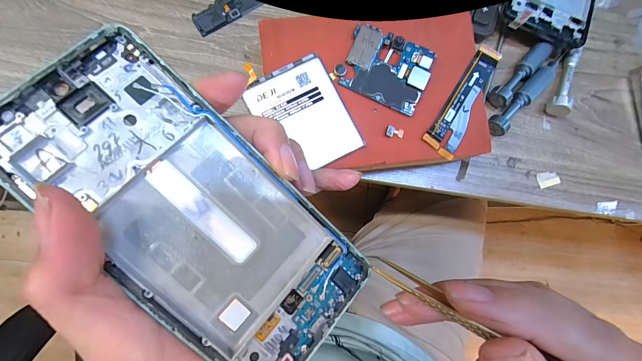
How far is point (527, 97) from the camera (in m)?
0.246
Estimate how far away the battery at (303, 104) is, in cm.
20.2
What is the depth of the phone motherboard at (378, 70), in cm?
20.9
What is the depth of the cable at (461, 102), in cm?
21.6
